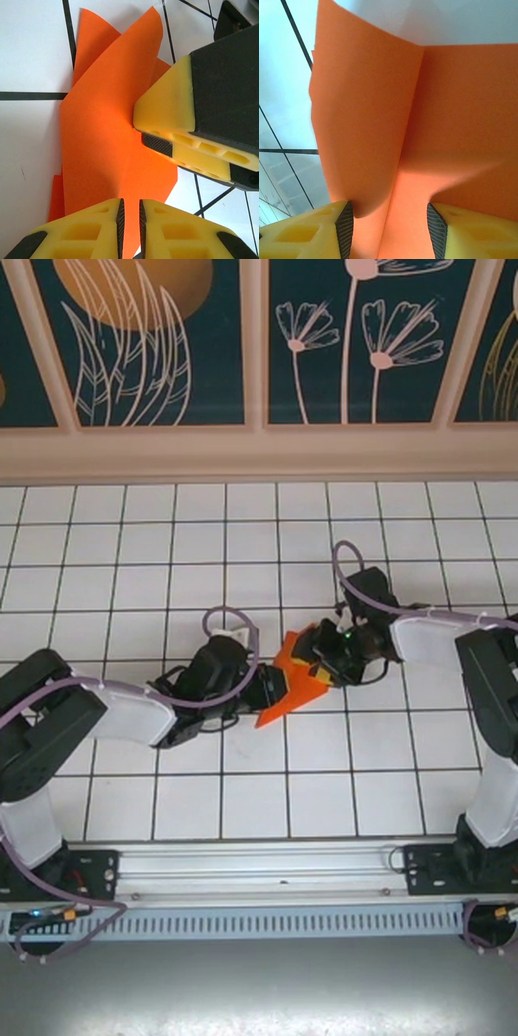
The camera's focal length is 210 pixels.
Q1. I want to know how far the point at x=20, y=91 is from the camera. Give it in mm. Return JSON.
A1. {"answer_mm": 98}

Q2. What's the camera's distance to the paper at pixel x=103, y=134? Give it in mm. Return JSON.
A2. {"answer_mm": 119}

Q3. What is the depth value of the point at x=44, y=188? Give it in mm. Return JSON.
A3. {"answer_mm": 98}

